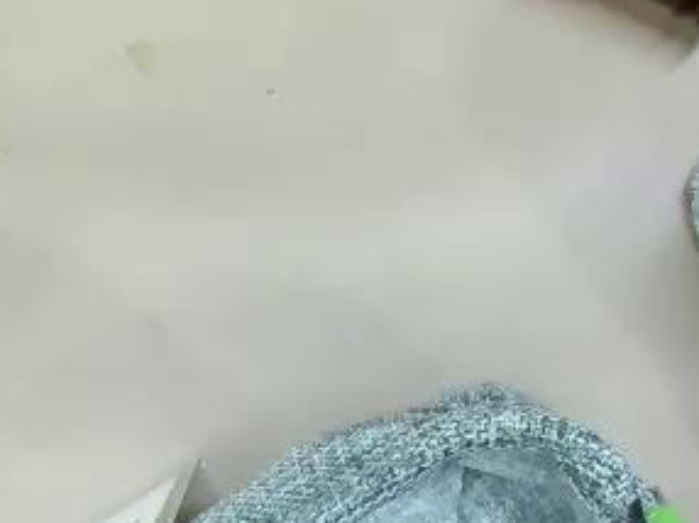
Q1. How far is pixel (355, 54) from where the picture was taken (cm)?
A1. around 26.0 cm

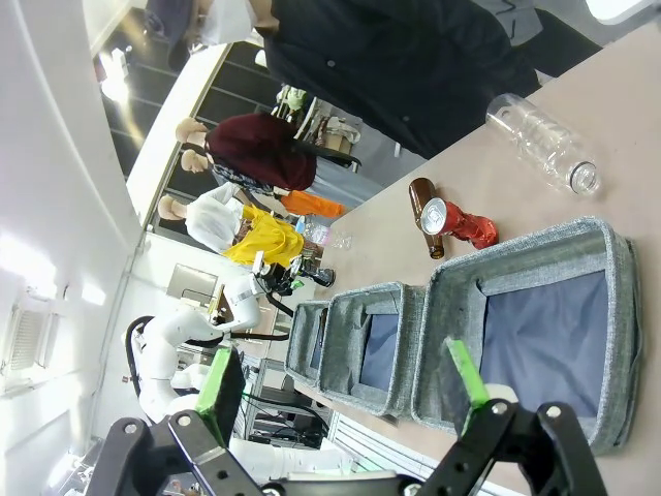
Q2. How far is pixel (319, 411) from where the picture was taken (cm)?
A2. around 239.4 cm

